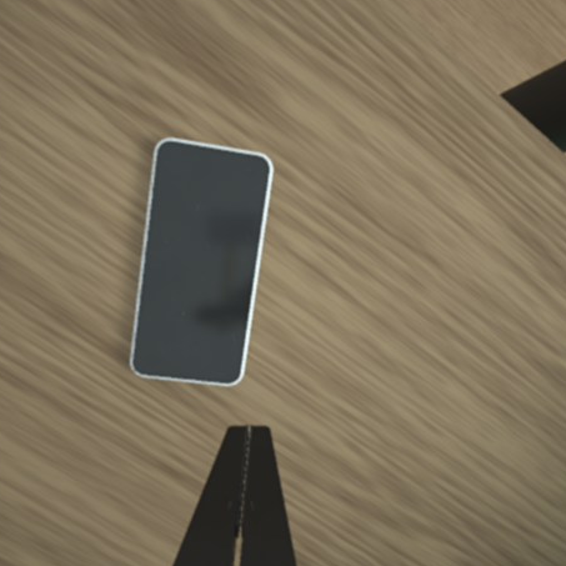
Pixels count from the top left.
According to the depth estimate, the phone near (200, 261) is 24.1cm from the camera.
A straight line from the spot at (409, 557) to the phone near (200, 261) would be 27.1cm long.
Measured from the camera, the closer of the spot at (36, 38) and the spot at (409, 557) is the spot at (36, 38).
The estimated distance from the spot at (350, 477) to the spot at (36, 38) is 35.3cm.
